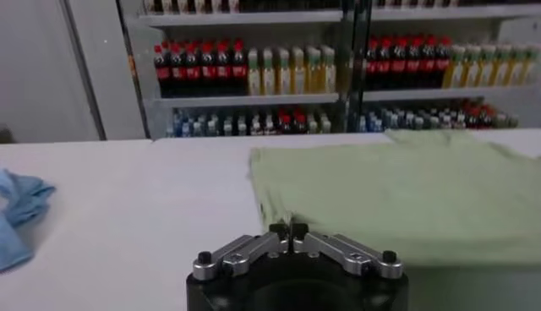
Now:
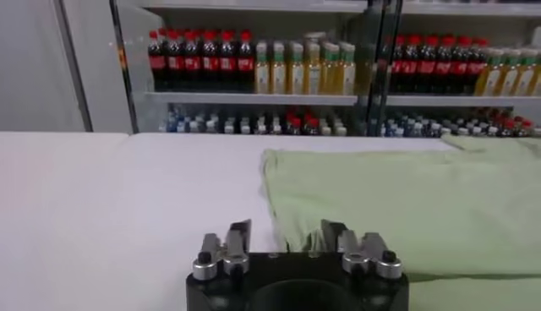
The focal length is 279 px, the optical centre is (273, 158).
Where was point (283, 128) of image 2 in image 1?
[275, 124]
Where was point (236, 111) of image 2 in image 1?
[233, 112]
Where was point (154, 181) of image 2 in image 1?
[177, 171]
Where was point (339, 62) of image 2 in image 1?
[321, 64]
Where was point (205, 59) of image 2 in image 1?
[204, 68]
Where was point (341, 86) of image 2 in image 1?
[324, 86]
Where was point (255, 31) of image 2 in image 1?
[247, 41]
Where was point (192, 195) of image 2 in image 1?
[203, 179]
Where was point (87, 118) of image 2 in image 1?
[99, 122]
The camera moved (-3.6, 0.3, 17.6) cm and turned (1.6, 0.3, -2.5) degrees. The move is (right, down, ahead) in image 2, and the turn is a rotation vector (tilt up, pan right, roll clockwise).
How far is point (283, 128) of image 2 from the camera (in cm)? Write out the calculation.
Same point in image 1: (275, 124)
Lens distortion: small
Without the rotation = (275, 124) rotated by (-1.6, -0.3, 2.5) degrees = (275, 132)
Shift in x = 275 - 283 = -8 px, too small to triangulate
Depth by eye ~ 127.9 cm
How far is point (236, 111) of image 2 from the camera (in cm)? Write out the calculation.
Same point in image 1: (233, 112)
Lens distortion: small
Without the rotation = (233, 112) rotated by (-1.6, -0.3, 2.5) degrees = (234, 118)
Shift in y = 118 - 111 = 7 px, too small to triangulate
Depth by eye ~ 140.6 cm
